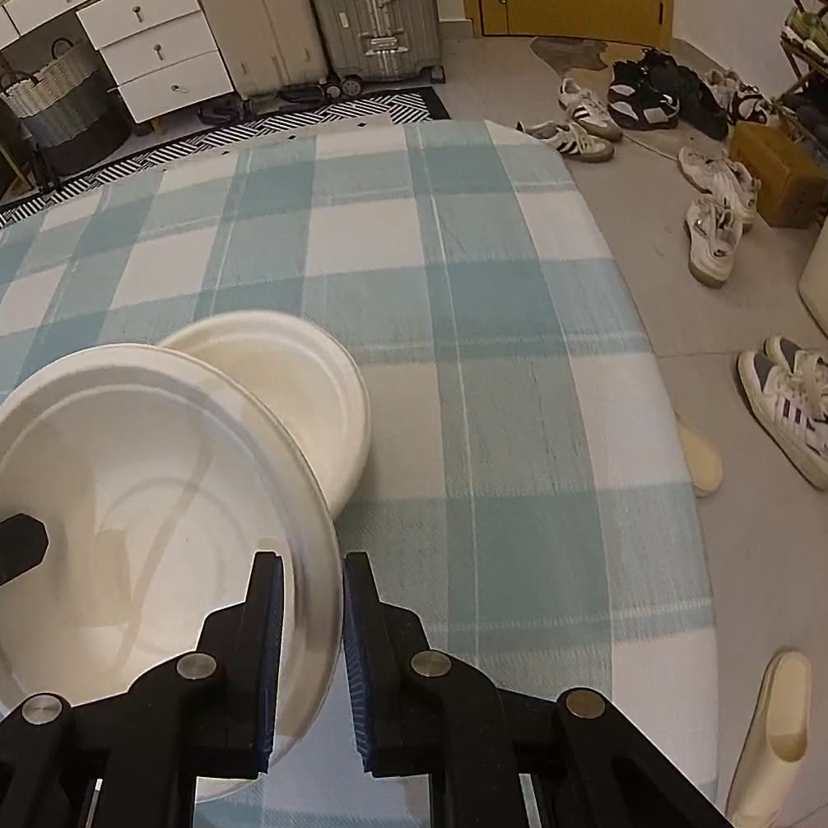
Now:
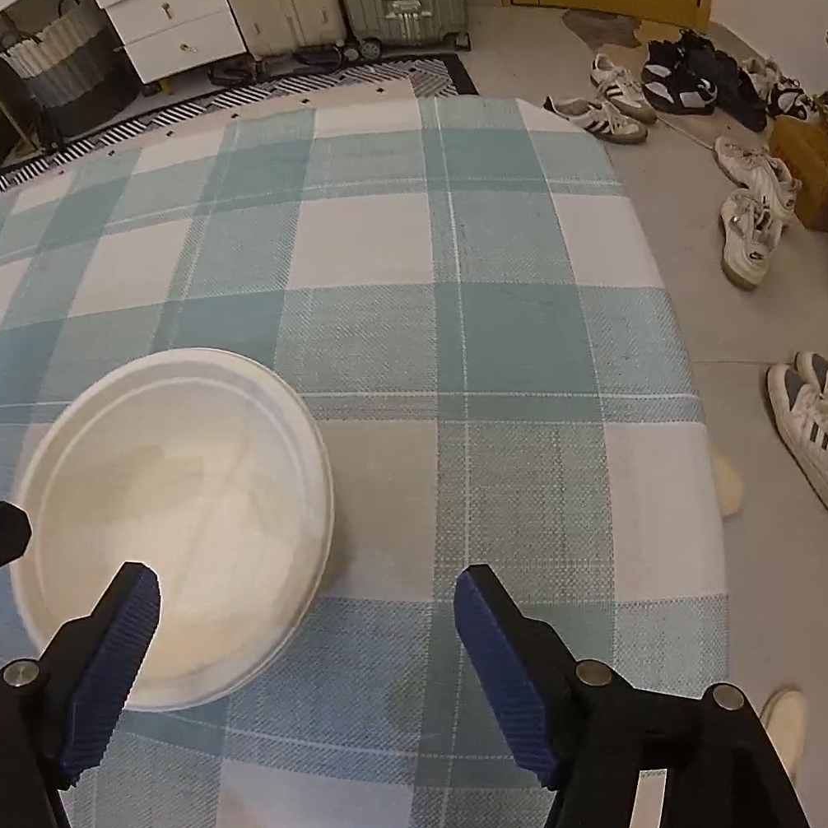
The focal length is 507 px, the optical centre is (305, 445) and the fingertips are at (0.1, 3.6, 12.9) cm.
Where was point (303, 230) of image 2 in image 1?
[314, 231]
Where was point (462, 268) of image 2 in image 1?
[446, 253]
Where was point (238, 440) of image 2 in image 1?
[285, 394]
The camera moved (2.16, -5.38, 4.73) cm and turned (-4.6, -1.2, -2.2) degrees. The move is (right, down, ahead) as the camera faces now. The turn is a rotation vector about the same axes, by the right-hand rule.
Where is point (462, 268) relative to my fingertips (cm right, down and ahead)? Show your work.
Match in image 1: (446, 253)
Lens distortion: too large to triangulate
Depth by eye ~ 25.0 cm
Right of the camera ~ 8.3 cm
Down from the camera ~ -9.4 cm
Offset = (right, down, depth) - fingertips = (8.3, -9.4, 25.0) - (0.1, 3.6, 12.9) = (8.2, -13.0, 12.1) cm
Between the fingers? no
